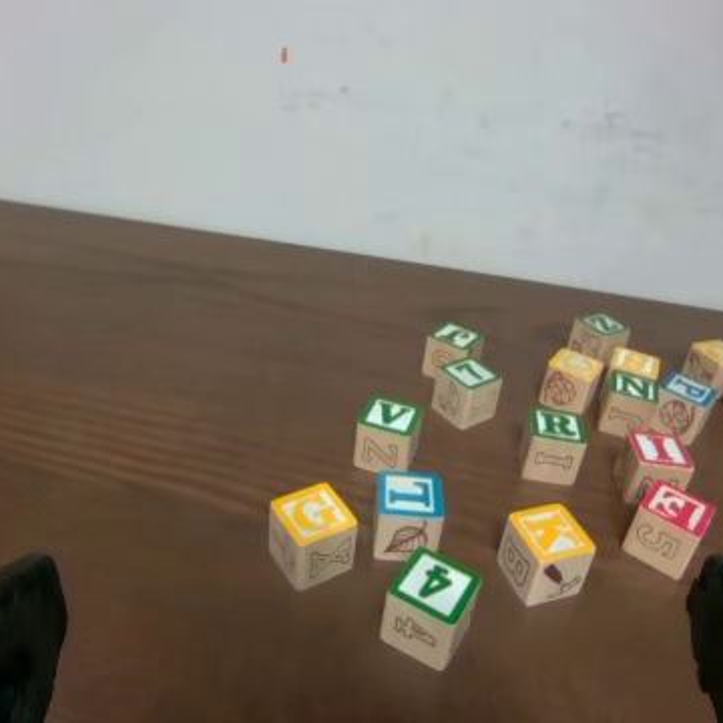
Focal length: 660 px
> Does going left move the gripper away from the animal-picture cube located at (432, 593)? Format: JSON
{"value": true}
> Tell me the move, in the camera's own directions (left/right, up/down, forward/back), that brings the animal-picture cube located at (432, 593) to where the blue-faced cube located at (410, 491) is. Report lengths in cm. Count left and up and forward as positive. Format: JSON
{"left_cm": 0.6, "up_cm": 3.1, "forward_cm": 4.8}
